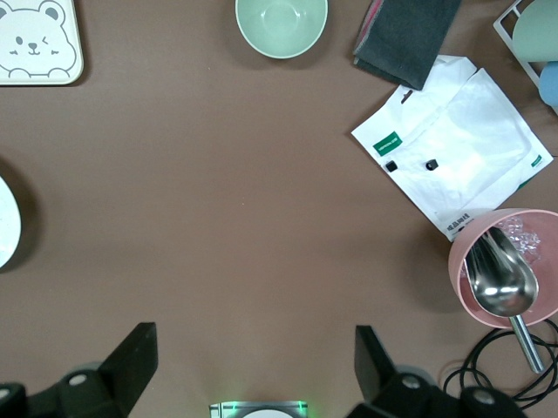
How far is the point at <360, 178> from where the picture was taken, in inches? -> 21.8 inches
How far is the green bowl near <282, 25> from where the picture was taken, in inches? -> 18.8 inches
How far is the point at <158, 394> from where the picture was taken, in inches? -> 25.8 inches
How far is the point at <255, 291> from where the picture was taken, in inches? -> 23.7 inches
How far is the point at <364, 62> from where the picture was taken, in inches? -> 19.4 inches
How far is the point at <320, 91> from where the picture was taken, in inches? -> 20.2 inches
